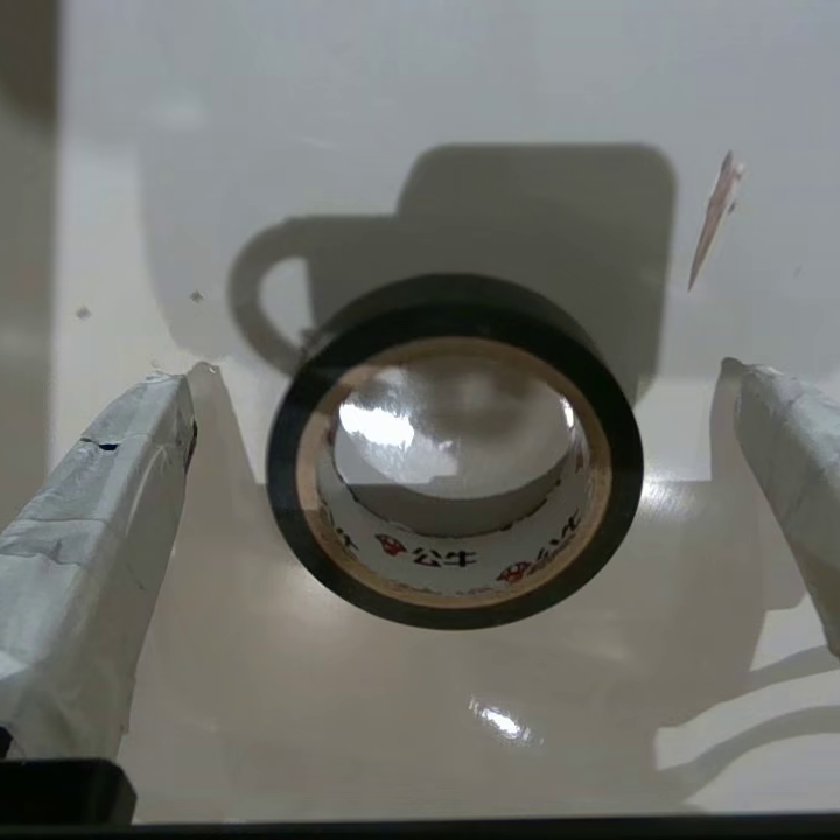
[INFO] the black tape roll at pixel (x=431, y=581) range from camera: 14.5 cm.
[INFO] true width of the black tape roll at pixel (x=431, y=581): 6.7 cm.
